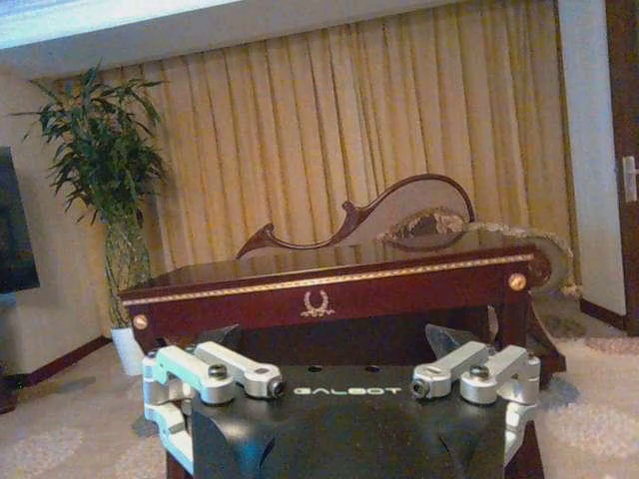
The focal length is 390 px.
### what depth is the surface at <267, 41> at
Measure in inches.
122.8 in

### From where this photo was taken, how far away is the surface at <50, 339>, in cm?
298.2 cm

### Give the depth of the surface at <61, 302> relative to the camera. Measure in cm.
313.0 cm

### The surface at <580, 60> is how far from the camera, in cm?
237.7 cm

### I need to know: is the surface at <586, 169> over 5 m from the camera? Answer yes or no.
No

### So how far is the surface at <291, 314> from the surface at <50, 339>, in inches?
109.1 in

